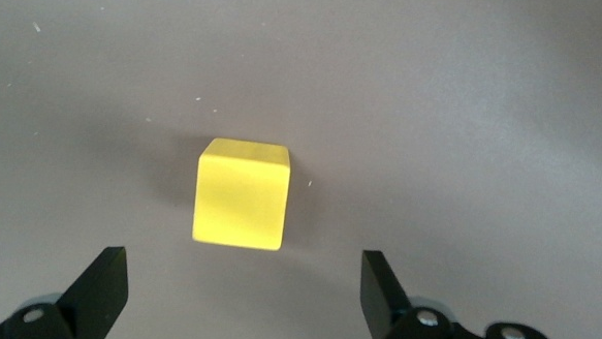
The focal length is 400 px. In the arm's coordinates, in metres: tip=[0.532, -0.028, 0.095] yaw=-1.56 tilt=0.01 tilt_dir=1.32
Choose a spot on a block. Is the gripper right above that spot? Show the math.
Block: pixel (241, 192)
Spot straight below the gripper: (253, 215)
Gap right in the picture: about -0.006 m
Gap up in the picture: about 0.013 m
Picture right, in the arm's axes = (cos(yaw), sin(yaw)) = (cos(-1.56), sin(-1.56)) = (0.011, -1.000)
Picture up, in the arm's axes = (-sin(yaw), cos(yaw)) = (1.000, 0.011)
Move = gap right * picture right + gap up * picture up = -0.006 * (0.011, -1.000) + 0.013 * (1.000, 0.011) = (0.013, 0.006) m
New position = tip + move = (0.532, -0.028) + (0.013, 0.006) = (0.545, -0.022) m
Length of the move = sqrt(0.013^2 + 0.006^2) = 0.014 m
Lined up (within 0.02 m)? 0.014 < 0.02, so yes
